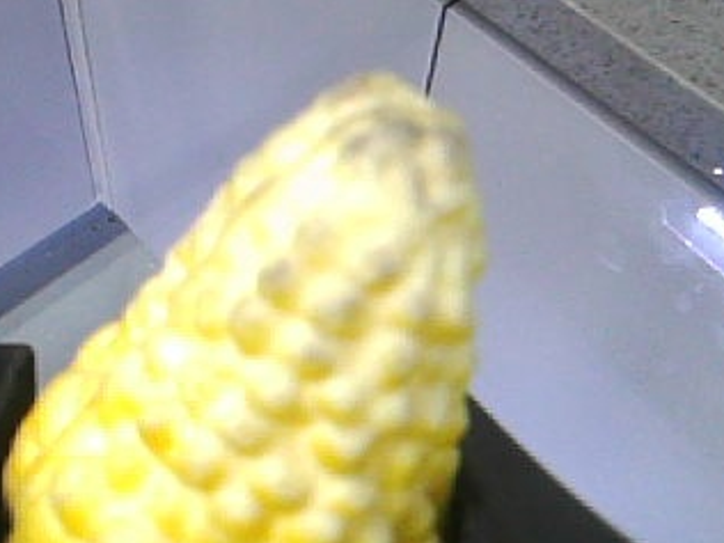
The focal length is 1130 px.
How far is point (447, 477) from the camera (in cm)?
8.8
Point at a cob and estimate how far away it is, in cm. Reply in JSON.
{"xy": [232, 473], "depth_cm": 8.1}
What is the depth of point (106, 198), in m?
1.397
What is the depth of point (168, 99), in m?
1.049
